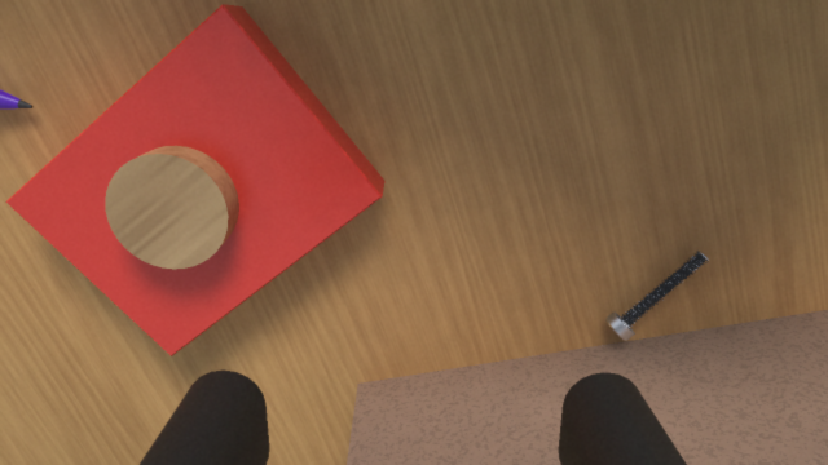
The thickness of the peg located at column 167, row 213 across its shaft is 3.1 centimetres.
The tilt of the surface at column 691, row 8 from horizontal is 0 degrees.
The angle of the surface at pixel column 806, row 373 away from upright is 0 degrees.
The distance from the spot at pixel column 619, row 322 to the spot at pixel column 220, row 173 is 12.8 centimetres.
